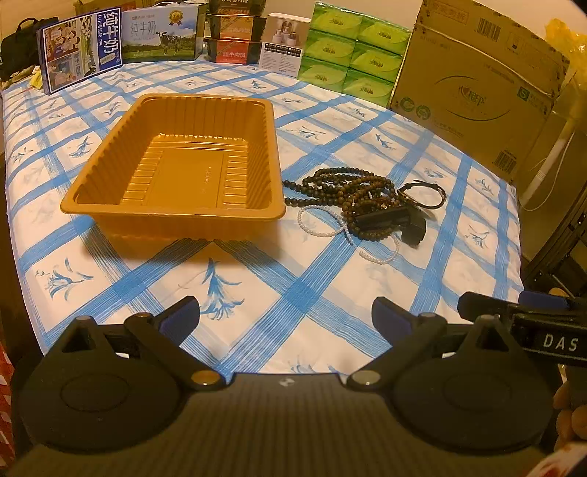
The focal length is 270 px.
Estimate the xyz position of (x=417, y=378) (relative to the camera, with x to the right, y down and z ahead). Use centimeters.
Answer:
(3.1, 3.5, 5.2)

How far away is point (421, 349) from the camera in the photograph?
0.066 m

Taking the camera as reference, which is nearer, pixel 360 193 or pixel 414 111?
pixel 360 193

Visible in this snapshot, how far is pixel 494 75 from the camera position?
0.416 m

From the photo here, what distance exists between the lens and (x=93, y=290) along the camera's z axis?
0.207 meters

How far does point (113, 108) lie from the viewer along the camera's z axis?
0.442 meters

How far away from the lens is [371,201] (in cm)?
34.1

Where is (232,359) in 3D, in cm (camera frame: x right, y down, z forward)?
(-4.3, 10.2, 20.0)

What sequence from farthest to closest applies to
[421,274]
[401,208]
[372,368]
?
[401,208] > [421,274] > [372,368]

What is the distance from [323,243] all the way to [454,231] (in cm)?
22.4

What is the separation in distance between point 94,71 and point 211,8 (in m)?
0.419

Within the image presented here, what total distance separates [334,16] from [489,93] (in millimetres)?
440

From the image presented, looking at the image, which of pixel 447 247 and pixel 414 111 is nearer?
pixel 447 247

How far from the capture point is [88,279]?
212mm

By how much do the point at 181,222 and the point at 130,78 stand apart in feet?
2.090

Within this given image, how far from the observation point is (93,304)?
0.649 feet

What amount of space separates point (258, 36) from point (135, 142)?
62.3cm

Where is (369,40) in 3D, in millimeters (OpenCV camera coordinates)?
(218, -501, 562)

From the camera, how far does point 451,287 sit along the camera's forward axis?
28.7cm

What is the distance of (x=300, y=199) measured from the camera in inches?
13.57

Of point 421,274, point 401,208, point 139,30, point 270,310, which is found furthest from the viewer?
point 139,30

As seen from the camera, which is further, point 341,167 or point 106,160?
point 341,167

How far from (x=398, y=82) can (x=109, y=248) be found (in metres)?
0.733
